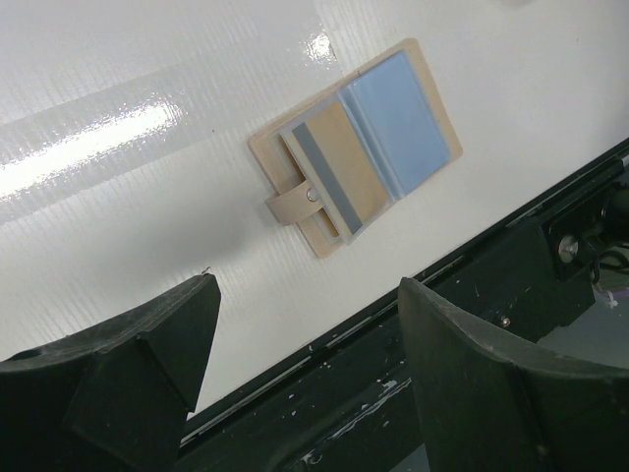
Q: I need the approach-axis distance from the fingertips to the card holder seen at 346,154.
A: Approx. 14.3 centimeters.
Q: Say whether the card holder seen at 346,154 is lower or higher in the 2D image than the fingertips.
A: Higher.
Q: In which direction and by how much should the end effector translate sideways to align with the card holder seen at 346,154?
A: 2.3 centimeters right.
